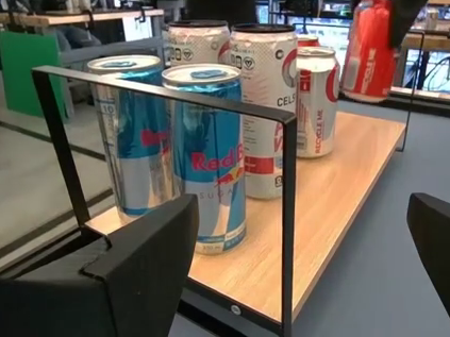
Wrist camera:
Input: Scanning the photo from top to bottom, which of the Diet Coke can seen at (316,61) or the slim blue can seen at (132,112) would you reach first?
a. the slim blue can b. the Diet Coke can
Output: b
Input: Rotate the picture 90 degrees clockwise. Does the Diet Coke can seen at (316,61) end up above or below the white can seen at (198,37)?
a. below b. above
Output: a
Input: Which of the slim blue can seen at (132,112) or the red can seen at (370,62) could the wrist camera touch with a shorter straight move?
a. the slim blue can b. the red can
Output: a
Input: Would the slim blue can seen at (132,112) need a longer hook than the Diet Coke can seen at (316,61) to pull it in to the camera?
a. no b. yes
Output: a
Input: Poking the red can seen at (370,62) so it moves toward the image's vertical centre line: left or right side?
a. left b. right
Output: b
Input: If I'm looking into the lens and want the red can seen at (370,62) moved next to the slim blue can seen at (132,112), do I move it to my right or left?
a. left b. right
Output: b
